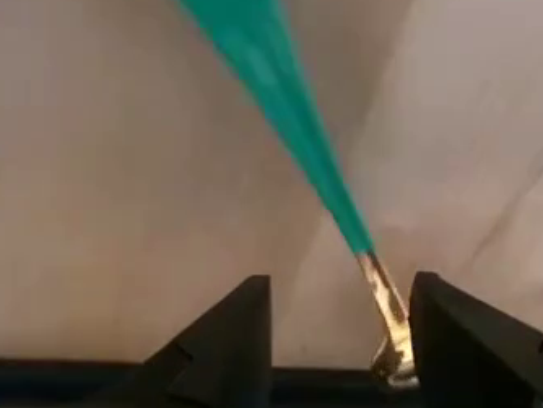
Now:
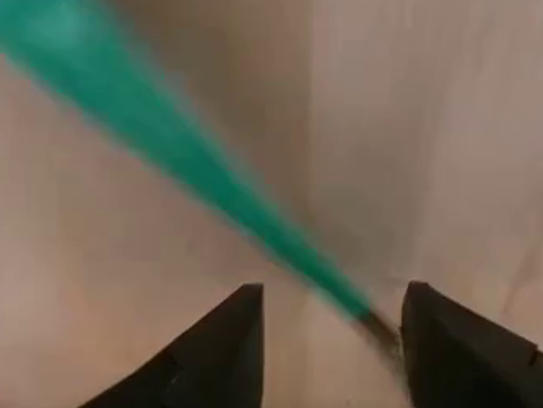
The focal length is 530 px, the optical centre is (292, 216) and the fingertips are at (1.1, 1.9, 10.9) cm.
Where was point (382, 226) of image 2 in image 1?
[400, 184]
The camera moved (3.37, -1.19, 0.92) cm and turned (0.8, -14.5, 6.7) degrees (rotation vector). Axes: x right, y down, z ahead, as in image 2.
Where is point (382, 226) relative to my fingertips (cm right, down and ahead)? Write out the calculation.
Same point in image 1: (400, 184)
Lens distortion: small
With the camera's turn undone = (400, 184) rotated by (-0.8, 14.5, -6.7) degrees = (546, 167)
Disparity in x = 546 − 382 = 164 px
Pixels from centre = 546 − 292 = 254 px
Depth = (focal length × move right − pixels from centre × move ahead) ÷ disparity = (530 × 3.37 − 254 × 0.92) ÷ 164 = (1786.1 − 233.68) ÷ 164 = 1552.42 ÷ 164 = 9.5 cm
Right of the camera = (x − centre x) × depth ÷ focal length = (382 − 292) × 9.5 ÷ 530 = 1.6 cm
Down from the camera = (y − centre y) × depth ÷ focal length = (226 − 216) × 9.5 ÷ 530 = 0.2 cm
From the fingertips = (right, down, depth) − fingertips = (1.6, 0.2, 9.5) − (1.1, 1.9, 10.9) = (0.5, -1.7, -1.4) cm
Between the fingers? no
